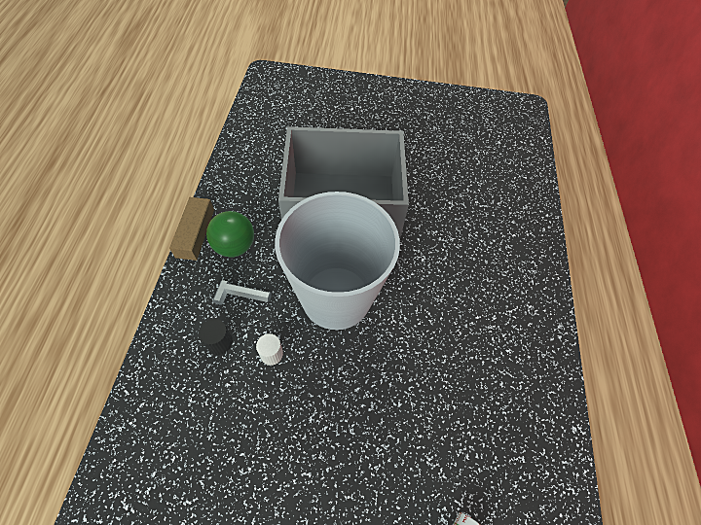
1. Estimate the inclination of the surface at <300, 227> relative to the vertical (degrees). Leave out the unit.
8
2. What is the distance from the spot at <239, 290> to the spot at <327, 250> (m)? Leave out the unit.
0.081
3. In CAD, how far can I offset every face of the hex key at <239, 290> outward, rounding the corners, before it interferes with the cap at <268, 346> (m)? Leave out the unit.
0.035
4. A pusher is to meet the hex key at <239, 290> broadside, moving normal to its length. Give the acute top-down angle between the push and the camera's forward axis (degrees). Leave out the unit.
12
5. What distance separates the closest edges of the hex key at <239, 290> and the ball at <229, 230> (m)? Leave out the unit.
0.021
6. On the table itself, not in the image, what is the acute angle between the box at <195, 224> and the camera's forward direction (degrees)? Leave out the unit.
3
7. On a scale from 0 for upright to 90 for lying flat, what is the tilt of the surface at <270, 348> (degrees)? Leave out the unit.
89
